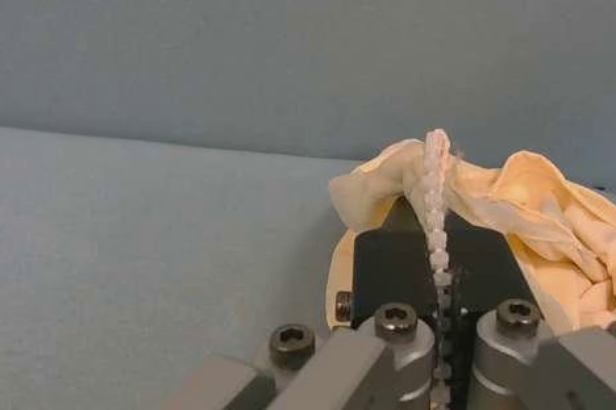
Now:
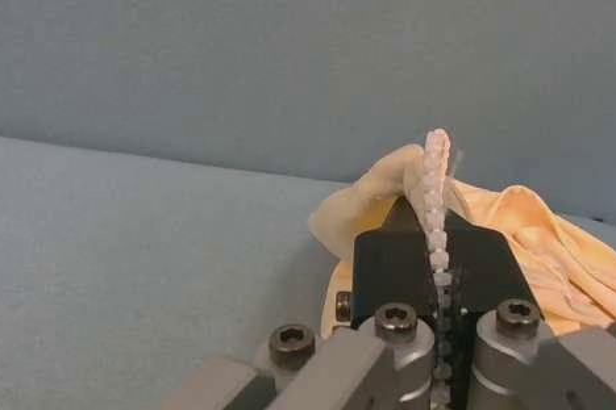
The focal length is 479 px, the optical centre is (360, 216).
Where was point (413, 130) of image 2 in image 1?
[413, 104]
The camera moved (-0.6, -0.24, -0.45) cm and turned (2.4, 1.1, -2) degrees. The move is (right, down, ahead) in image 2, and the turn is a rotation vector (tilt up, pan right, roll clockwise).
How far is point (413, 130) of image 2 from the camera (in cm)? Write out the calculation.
Same point in image 1: (413, 104)
Lens distortion: small
Corrected for the turn = (413, 104) rotated by (-2.4, -1.1, 2) degrees = (407, 127)
Shift in x = 407 - 413 = -6 px, too small to triangulate
Depth ≈ 41.8 cm
